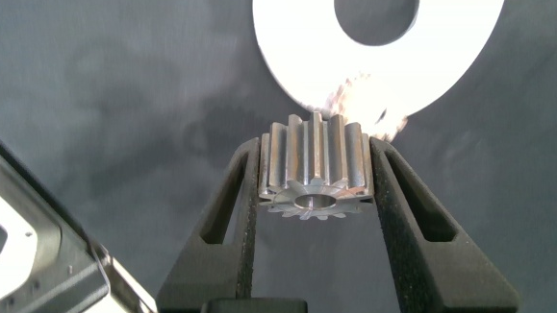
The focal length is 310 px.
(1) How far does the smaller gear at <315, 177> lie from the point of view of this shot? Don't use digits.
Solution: ninety-nine millimetres
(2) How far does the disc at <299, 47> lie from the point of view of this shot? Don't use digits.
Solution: one hundred eighty-seven millimetres
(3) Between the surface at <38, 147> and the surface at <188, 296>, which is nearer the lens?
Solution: the surface at <188, 296>
